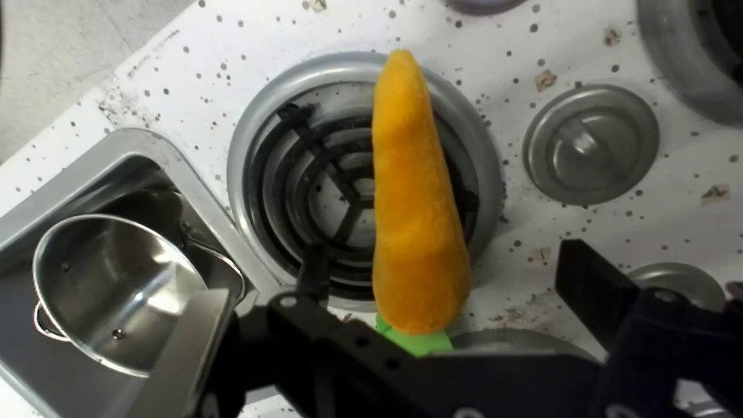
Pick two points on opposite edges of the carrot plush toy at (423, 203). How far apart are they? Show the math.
Actual size ~ 3.4 cm
Edges: (374, 203), (456, 203)
Apparent size = 456 - 374 = 82 px
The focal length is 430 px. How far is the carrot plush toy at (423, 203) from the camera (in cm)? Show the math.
Depth = focal length * actual size / apparent size = 430 * 3.4 / 82 = 17.8 cm
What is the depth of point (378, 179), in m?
0.174
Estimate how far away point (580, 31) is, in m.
0.172
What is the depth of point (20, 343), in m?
0.334
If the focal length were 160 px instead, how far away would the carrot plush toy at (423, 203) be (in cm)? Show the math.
Depth = focal length * actual size / apparent size = 160 * 3.4 / 82 = 6.6 cm
